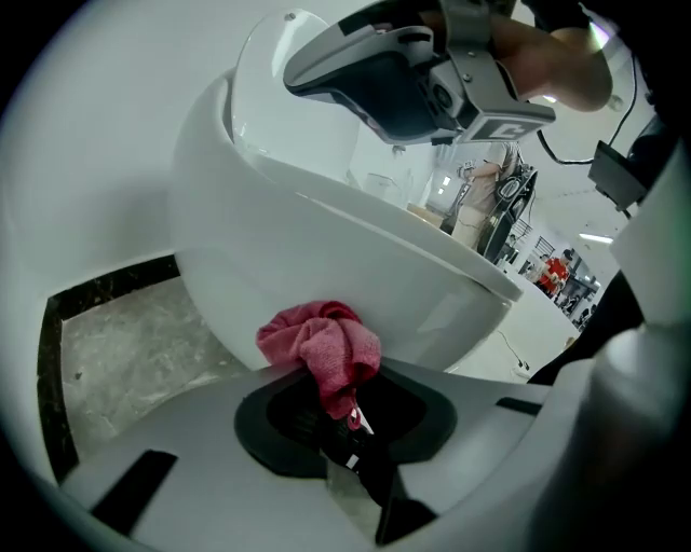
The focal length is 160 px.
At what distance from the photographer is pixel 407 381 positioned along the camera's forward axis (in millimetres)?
64

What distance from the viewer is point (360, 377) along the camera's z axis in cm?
8.2

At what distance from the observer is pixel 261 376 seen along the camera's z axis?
65 mm

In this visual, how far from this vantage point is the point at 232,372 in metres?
0.31

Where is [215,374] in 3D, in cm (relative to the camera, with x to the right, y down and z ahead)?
(-30.4, 23.2, 29.3)

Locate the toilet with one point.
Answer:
(324,232)

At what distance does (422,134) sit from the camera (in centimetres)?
10.4

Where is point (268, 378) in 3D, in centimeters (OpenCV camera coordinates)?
(-3.4, 4.6, 6.3)

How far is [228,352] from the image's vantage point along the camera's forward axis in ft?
1.15

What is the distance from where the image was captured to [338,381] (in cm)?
7.6

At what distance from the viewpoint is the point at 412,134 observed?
0.11 meters

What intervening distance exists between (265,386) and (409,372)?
6.7 centimetres
